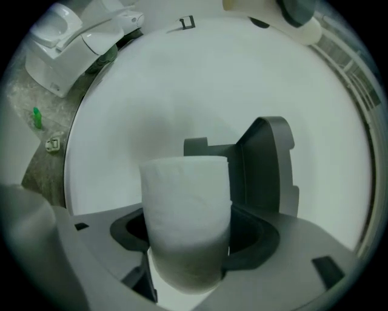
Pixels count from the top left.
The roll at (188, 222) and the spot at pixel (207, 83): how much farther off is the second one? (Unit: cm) The gap is 14 cm.
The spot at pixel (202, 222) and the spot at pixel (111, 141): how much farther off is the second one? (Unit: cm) 16 cm farther.
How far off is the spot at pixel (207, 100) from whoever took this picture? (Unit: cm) 19 cm.
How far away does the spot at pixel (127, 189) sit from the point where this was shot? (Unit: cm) It's roughly 18 cm from the lens.
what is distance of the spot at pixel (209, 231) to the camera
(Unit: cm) 6 cm from the camera.
